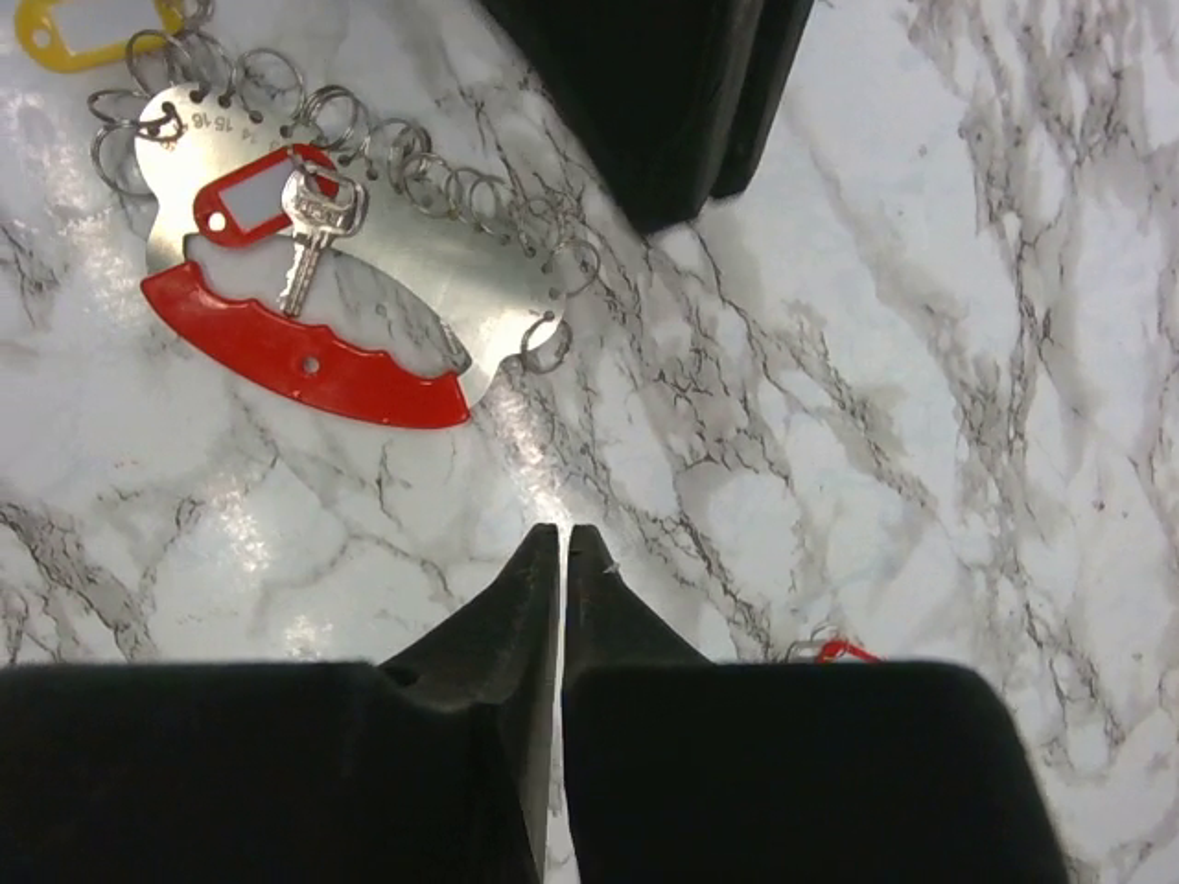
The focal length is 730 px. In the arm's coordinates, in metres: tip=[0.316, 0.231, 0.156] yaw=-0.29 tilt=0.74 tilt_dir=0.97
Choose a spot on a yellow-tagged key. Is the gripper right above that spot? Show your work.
Yellow-tagged key: at (67, 35)
Where the gripper would land: (481, 438)
Offset right in the image ~ -0.125 m
Offset up in the image ~ 0.136 m
Image right, in the arm's axes = (cos(yaw), sin(yaw)) = (cos(-0.29), sin(-0.29)) = (0.958, -0.286)
Image up, in the arm's axes = (-sin(yaw), cos(yaw)) = (0.286, 0.958)
Move = offset right * image right + offset up * image up = -0.125 * (0.958, -0.286) + 0.136 * (0.286, 0.958) = (-0.081, 0.166) m
Target = tip + move = (0.316, 0.231) + (-0.081, 0.166) = (0.235, 0.397) m
Length of the move = sqrt((-0.081)**2 + 0.166**2) = 0.185 m
Lined up (within 0.02 m)? 0.185 >= 0.02, so no
